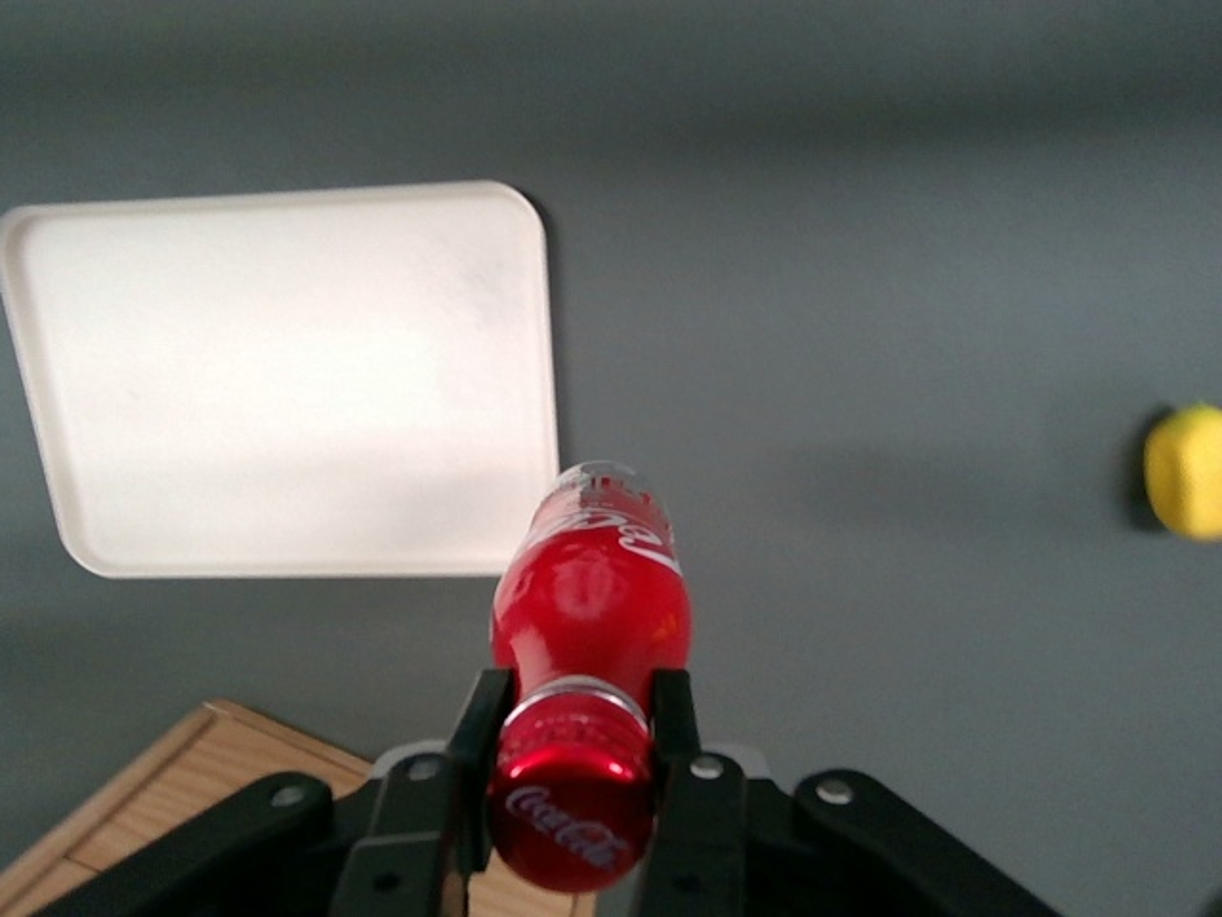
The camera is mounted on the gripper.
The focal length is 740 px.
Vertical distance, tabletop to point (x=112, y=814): 103 mm
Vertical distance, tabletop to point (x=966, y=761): 0 mm
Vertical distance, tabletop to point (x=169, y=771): 66 mm
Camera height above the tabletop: 493 mm
